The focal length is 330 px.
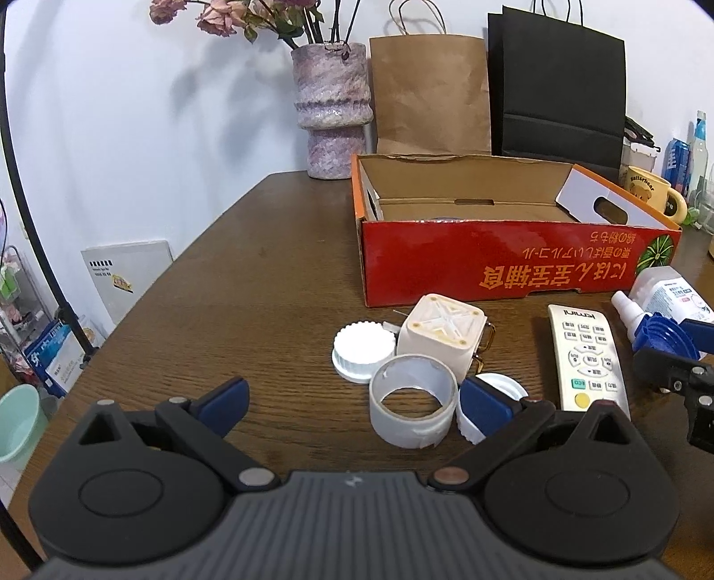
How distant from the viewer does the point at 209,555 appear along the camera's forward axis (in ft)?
0.116

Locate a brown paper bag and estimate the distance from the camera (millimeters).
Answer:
[431, 94], 488 millimeters

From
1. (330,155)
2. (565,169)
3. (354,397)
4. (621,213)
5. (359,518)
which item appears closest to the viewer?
(359,518)

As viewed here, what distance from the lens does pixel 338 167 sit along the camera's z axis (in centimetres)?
54.2

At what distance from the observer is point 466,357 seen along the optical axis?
0.169m

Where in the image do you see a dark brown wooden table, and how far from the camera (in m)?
(277, 277), 0.301 m

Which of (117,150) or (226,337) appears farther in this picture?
(117,150)

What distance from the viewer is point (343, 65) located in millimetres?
432

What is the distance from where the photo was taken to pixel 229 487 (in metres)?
0.056

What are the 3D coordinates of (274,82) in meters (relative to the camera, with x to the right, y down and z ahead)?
(-0.164, -0.435, 0.556)

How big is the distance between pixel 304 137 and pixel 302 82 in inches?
6.58

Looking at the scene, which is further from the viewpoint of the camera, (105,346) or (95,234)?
(95,234)

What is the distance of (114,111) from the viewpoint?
58.5cm

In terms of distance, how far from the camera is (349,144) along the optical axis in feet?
1.729

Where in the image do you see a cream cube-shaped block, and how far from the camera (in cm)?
[440,337], 17.5 cm

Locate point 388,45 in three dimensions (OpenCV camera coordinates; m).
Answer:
(0.059, -0.447, 0.465)

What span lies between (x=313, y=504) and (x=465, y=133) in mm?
595

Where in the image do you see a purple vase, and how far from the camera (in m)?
[330, 112], 0.472 m

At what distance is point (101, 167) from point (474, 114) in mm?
940

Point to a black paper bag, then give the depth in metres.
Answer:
(558, 85), 0.398 metres

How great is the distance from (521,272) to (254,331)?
0.686ft

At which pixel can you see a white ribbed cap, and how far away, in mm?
[364, 350], 196 mm

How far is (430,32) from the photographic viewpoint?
46.5 cm
